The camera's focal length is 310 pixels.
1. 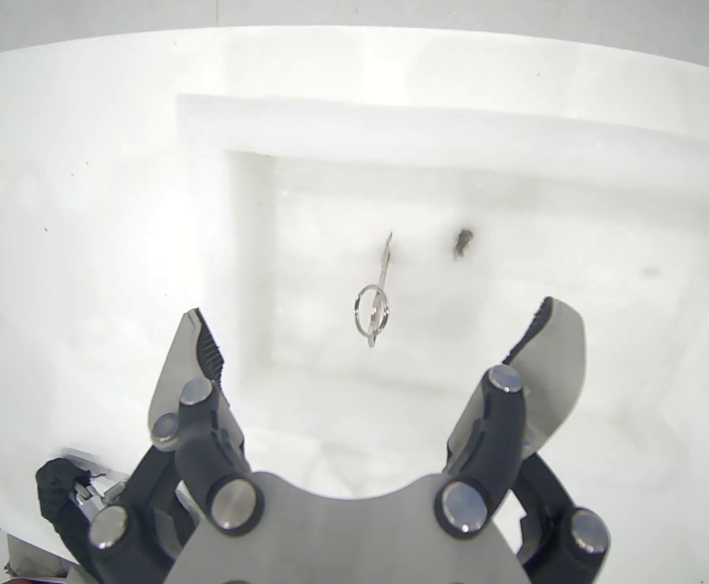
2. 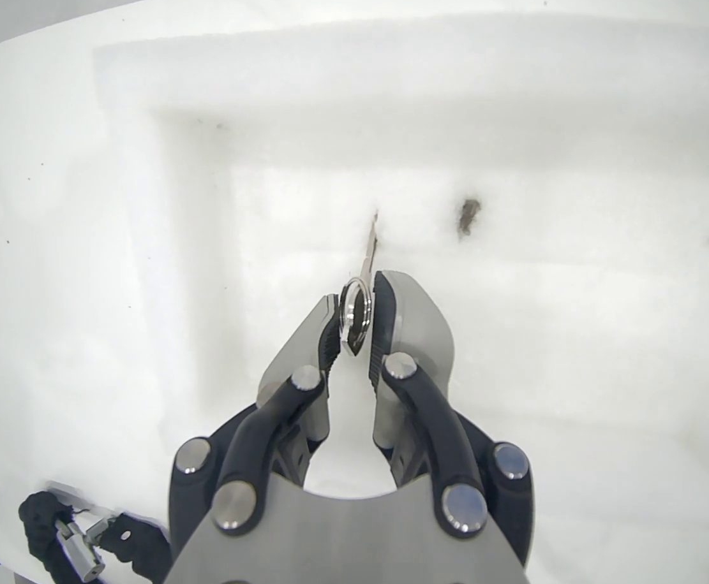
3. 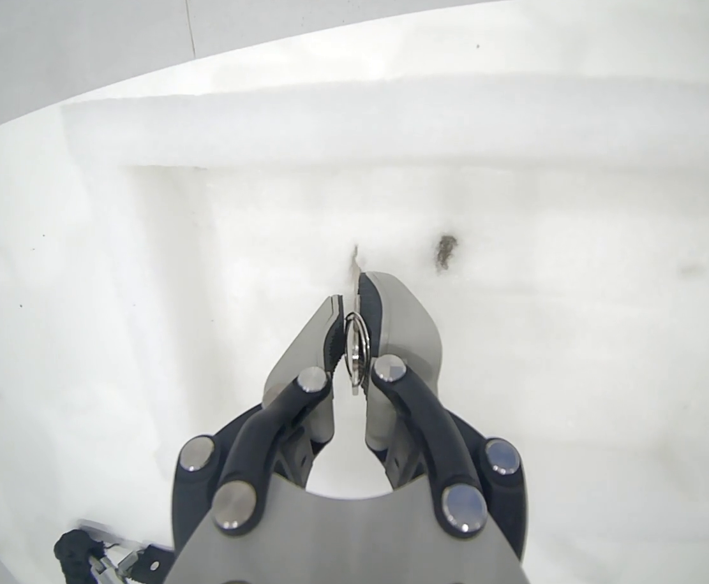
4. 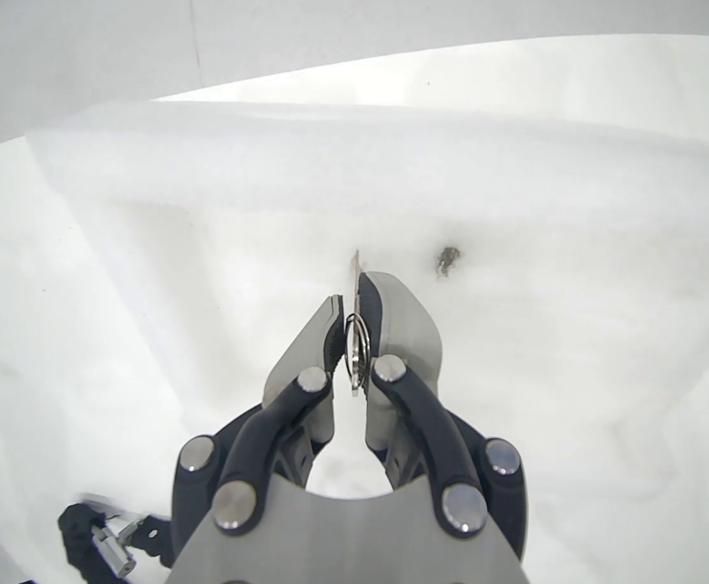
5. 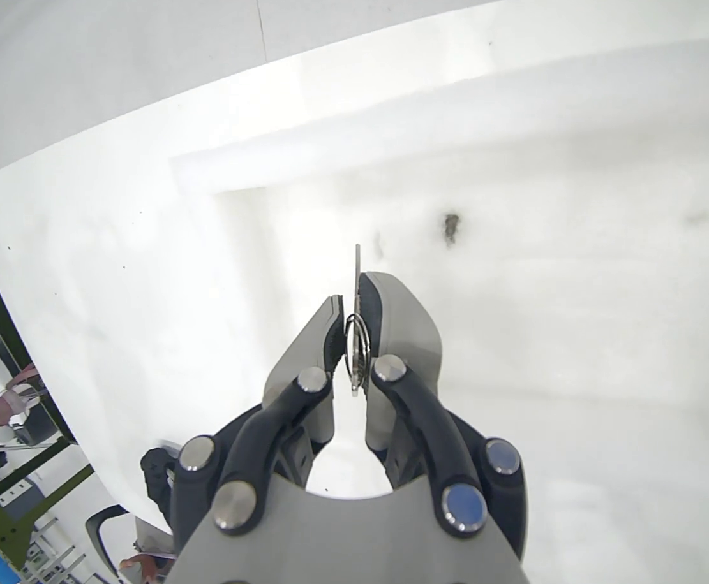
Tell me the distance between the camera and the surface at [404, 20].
61.1cm

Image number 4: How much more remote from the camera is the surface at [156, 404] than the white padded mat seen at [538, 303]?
9.2cm

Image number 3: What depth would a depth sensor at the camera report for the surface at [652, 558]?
16.4cm

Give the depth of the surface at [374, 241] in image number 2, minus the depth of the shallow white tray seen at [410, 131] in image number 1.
2.2cm

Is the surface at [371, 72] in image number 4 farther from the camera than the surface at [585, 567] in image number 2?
No

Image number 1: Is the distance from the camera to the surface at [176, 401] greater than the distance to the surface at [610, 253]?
No

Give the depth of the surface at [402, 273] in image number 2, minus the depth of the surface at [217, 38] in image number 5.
-64.4cm

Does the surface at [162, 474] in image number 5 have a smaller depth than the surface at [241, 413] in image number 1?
No

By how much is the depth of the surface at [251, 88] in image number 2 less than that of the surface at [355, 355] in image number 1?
6.0cm

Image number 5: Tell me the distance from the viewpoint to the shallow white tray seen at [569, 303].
13.1cm

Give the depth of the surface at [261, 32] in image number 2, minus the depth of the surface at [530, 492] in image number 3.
-4.5cm

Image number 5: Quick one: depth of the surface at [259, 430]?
7.2cm

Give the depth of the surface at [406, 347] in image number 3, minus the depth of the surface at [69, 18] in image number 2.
-4.0cm

